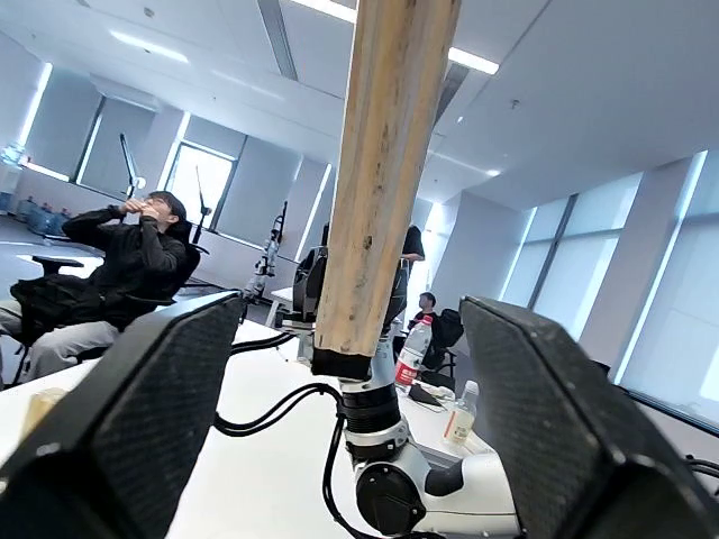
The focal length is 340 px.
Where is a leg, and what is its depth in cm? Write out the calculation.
Position in the image: (63, 343)
Edges: (60, 327), (71, 356)
Apparent size = √((71 − 60)² + (356 − 327)²) = 31 px
Actual size ≈ 12.1 cm
Distance from the camera = focal length × actual size ÷ apparent size = 340 × 12.1 ÷ 31 = 132.7 cm
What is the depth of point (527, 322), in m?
0.069
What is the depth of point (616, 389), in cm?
5.5
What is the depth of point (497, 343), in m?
0.076
